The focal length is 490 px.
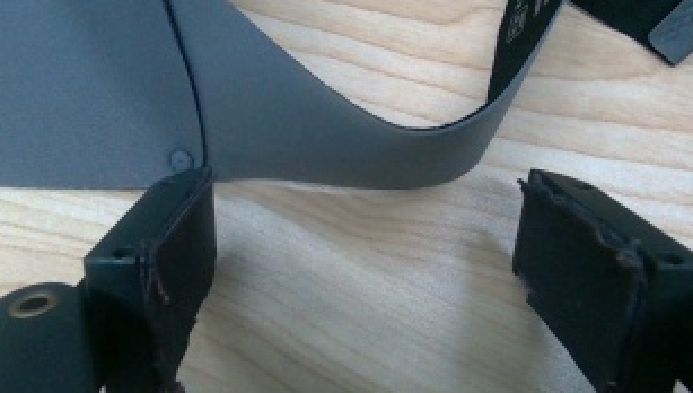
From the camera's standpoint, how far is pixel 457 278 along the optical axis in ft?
0.355

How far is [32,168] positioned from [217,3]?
62mm

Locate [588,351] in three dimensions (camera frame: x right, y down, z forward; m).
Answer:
(0.036, 0.023, 0.075)

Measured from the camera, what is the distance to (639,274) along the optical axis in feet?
0.213

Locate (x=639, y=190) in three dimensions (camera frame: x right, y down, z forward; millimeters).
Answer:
(70, -1, 120)

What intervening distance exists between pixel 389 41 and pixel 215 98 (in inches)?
2.38

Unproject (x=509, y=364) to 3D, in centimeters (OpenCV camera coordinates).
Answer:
(3.2, 3.4, 10.1)

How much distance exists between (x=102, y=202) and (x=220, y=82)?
4.3cm

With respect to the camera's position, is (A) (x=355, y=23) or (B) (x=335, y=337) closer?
(B) (x=335, y=337)

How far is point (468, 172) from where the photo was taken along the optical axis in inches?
4.72

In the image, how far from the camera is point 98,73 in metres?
0.102

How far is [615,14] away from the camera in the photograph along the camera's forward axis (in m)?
0.141

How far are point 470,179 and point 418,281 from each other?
0.029m

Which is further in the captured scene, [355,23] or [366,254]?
[355,23]

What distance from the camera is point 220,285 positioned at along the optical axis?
105 millimetres

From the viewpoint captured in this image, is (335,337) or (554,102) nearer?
(335,337)

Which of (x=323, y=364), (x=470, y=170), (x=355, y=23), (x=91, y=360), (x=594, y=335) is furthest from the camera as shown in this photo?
(x=355, y=23)

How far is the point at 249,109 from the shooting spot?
9.9 centimetres

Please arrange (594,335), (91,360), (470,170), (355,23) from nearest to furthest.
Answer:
(91,360)
(594,335)
(470,170)
(355,23)

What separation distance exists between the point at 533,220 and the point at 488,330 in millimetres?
28

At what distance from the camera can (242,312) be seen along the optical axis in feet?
0.335

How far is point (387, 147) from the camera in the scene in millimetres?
97

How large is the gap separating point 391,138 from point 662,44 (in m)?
0.093
